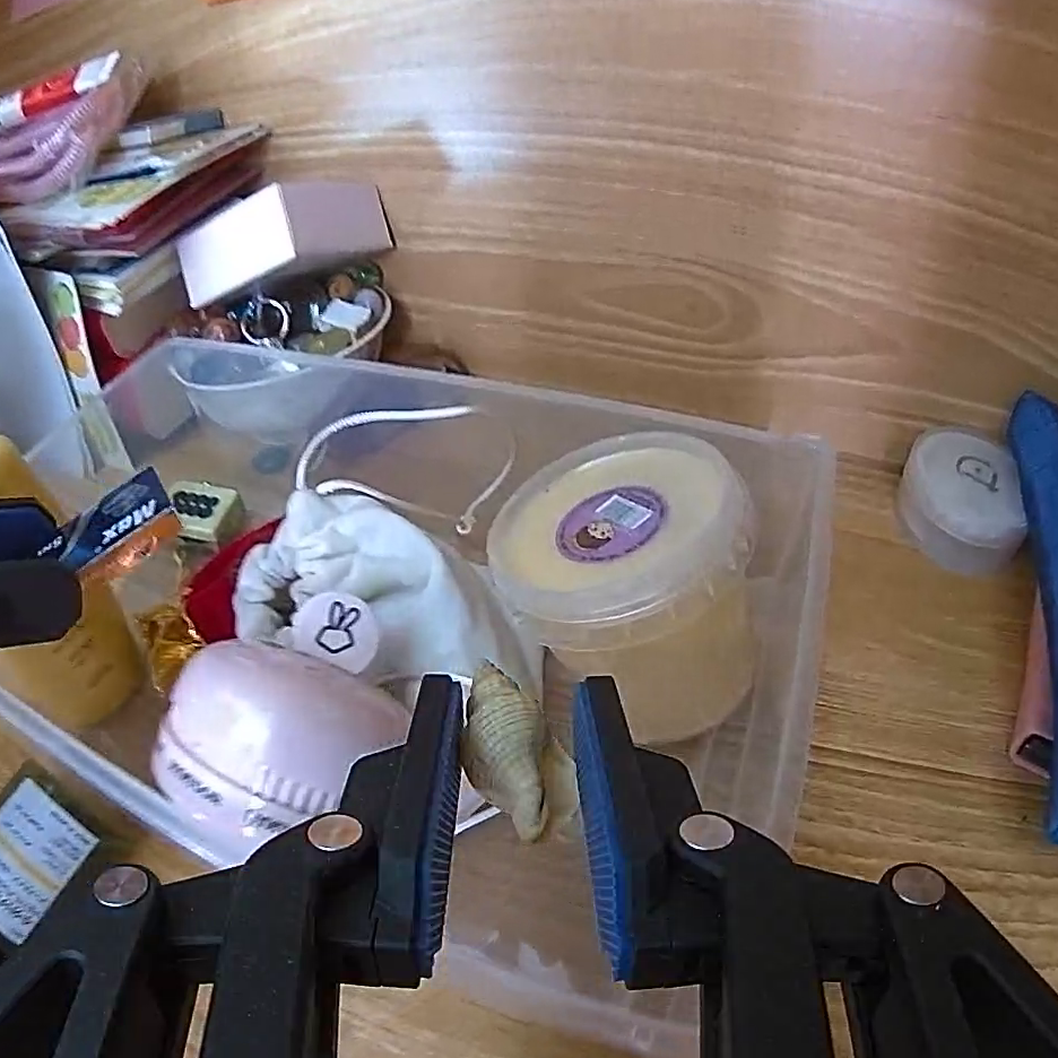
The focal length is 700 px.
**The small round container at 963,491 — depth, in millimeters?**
242 millimeters

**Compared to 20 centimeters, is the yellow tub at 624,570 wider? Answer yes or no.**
no

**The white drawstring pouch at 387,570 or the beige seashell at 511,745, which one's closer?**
the beige seashell

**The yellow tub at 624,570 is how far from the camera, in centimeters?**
15.8 centimeters

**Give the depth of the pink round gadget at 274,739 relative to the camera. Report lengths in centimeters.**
12.7 centimeters

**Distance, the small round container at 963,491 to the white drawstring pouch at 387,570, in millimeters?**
226 millimeters

